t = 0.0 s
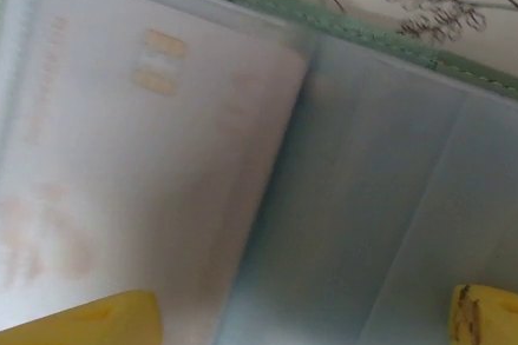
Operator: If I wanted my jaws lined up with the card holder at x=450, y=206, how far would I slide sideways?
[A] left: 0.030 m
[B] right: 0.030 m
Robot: [B] right: 0.030 m
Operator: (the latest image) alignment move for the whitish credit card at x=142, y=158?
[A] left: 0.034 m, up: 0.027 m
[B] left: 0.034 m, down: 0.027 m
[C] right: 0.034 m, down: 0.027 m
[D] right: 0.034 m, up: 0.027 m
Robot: [A] left: 0.034 m, up: 0.027 m
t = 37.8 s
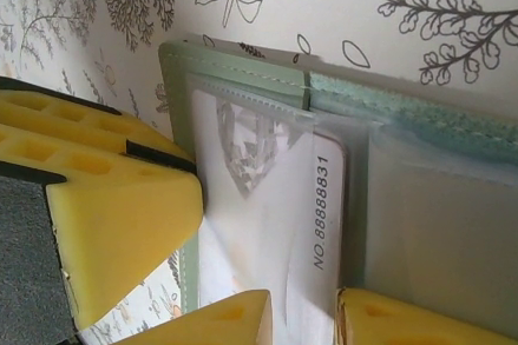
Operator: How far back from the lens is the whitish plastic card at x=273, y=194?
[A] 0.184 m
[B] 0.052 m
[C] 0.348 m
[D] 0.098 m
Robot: [D] 0.098 m
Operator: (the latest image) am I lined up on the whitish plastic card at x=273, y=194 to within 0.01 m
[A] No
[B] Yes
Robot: [A] No
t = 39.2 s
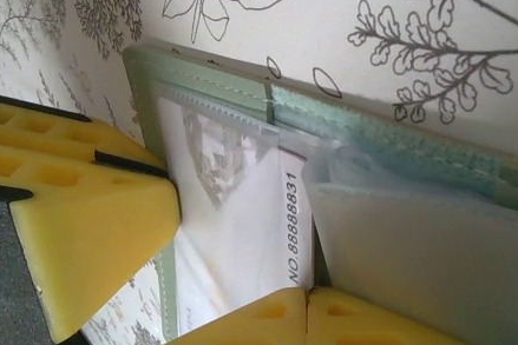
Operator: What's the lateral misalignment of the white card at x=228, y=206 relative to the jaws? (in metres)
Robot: Left: 0.017 m.
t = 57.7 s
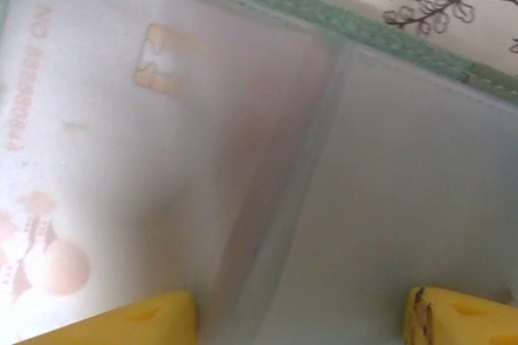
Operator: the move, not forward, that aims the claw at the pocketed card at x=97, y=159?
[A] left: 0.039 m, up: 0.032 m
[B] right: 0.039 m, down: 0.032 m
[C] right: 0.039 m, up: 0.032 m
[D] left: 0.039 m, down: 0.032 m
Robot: [A] left: 0.039 m, up: 0.032 m
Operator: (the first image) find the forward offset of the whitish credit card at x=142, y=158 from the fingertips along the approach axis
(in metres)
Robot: 0.015 m.
